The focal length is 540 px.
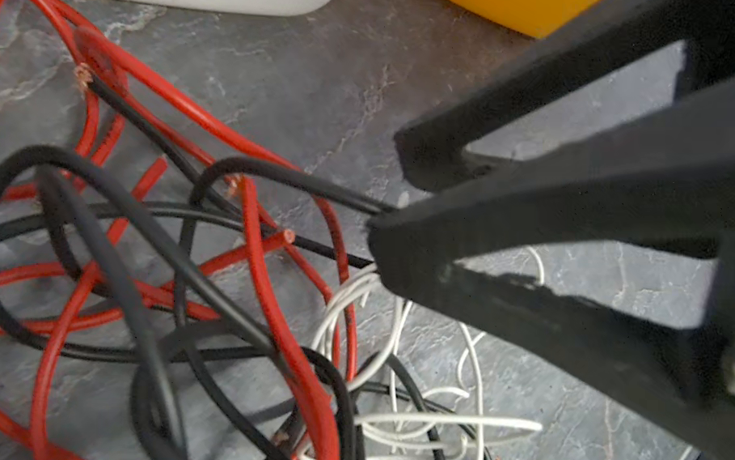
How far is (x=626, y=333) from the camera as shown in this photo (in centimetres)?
10.0

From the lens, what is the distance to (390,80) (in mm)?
239

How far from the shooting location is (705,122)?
0.074 metres

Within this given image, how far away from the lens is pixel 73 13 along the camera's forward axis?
6.08 inches

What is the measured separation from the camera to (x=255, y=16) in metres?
0.202

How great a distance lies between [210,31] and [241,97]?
0.022m

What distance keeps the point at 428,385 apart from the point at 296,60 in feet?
0.407

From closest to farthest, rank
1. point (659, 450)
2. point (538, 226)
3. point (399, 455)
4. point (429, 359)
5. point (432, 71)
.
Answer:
point (538, 226) → point (399, 455) → point (429, 359) → point (432, 71) → point (659, 450)

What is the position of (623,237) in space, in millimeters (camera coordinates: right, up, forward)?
(36, -1, 79)

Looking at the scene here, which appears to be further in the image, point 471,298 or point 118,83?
point 118,83

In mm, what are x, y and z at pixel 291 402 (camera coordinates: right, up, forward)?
(-24, -50, 165)

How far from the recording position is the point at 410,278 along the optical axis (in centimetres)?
10.8

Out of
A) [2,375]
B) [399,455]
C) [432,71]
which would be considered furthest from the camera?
[432,71]

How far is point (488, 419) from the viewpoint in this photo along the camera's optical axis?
201mm

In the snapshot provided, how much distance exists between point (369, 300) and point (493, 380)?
0.074 metres

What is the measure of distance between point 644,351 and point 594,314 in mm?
10

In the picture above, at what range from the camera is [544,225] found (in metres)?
0.086

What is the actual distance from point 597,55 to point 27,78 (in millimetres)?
137

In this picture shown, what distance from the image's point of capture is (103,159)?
0.149 m

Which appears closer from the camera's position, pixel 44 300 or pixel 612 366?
pixel 612 366

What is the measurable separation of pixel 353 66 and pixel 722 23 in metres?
0.148

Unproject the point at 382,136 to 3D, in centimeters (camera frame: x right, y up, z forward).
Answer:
(0.6, 3.4, 22.7)

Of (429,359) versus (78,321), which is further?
(429,359)
